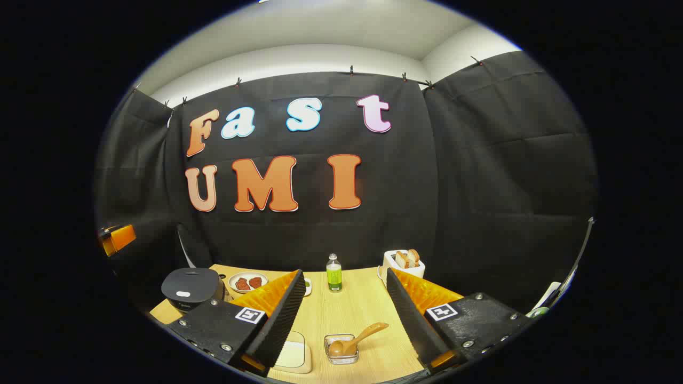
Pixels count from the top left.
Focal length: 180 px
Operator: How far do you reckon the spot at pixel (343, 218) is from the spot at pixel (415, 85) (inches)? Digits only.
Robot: 44.2
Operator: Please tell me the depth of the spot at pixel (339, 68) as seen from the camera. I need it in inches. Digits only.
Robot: 32.2
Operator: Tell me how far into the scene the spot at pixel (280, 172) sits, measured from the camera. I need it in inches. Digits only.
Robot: 31.0
